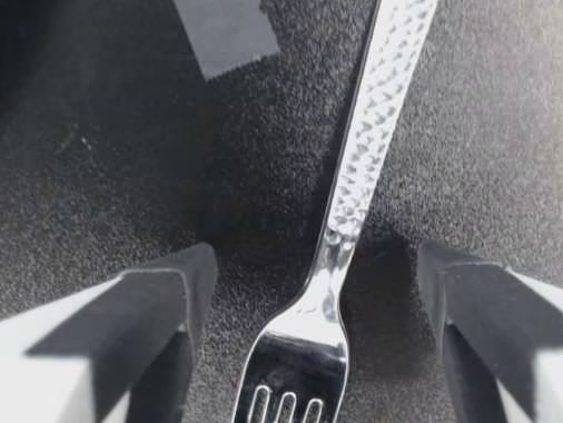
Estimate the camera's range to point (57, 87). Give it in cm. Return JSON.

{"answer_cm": 16.3}

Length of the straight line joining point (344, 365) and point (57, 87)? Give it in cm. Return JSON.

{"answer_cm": 9.3}

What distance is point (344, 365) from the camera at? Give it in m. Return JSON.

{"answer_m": 0.173}

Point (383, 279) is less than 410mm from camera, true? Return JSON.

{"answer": true}

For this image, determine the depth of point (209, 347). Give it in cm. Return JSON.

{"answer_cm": 17.5}

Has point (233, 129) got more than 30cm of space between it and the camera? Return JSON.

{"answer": false}

